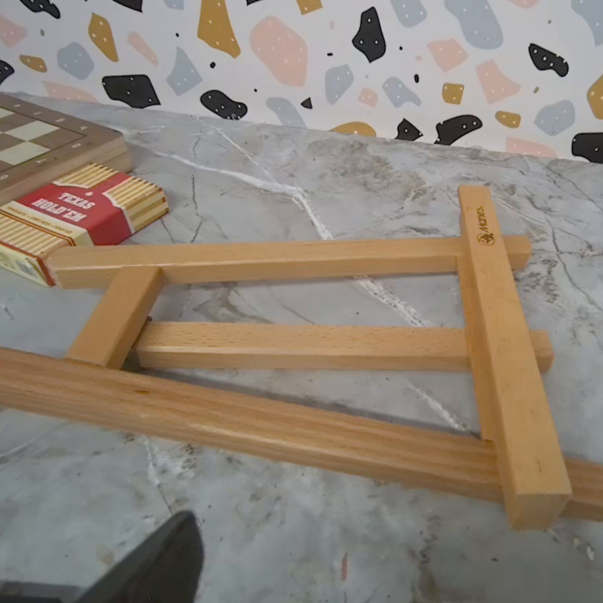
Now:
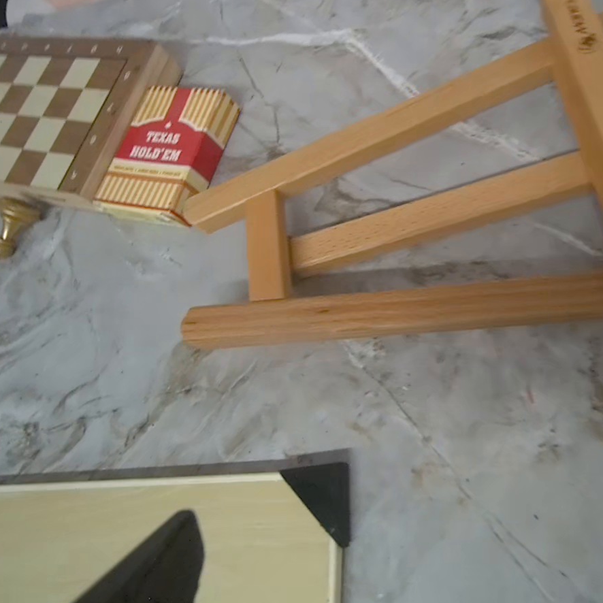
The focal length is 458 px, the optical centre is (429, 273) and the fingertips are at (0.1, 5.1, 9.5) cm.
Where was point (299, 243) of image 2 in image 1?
[156, 327]
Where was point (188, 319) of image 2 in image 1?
out of view
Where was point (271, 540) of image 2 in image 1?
out of view
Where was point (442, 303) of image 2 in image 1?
[280, 421]
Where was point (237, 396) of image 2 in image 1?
out of view
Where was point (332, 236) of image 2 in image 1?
[196, 329]
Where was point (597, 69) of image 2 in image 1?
[488, 257]
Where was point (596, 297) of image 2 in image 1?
[446, 459]
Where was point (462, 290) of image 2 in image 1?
[307, 414]
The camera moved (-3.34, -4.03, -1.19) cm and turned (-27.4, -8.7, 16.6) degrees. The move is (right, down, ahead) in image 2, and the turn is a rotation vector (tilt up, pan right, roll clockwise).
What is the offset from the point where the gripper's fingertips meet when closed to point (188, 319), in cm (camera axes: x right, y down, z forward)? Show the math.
Match in image 1: out of view, so can't triangulate
Estimated depth ≈ 23.6 cm
Right of the camera ≈ -12.4 cm
Down from the camera ≈ 2.2 cm
Offset = (right, down, depth) - fingertips = (-12.4, 2.2, 23.6) - (0.1, 5.1, 9.5) = (-12.5, -2.9, 14.1) cm
Between the fingers? no
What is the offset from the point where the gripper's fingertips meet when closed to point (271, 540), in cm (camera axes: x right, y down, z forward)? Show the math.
Match in image 1: out of view, so can't triangulate
Estimated depth ≈ 21.5 cm
Right of the camera ≈ -7.4 cm
Down from the camera ≈ 11.7 cm
Offset = (right, down, depth) - fingertips = (-7.4, 11.7, 21.5) - (0.1, 5.1, 9.5) = (-7.5, 6.6, 12.0) cm
Between the fingers? no
